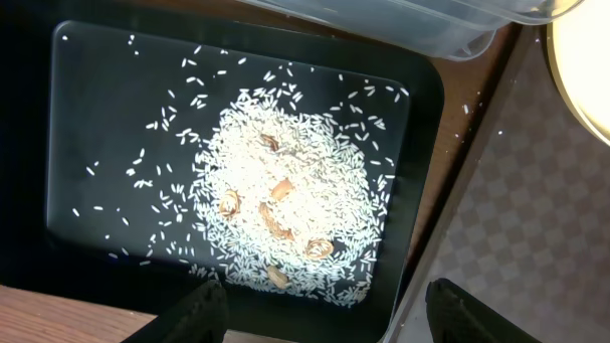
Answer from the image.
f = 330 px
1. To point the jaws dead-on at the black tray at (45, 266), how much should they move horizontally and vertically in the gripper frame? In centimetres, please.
left: 20.4; down: 8.8
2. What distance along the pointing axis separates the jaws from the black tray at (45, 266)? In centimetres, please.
11.4
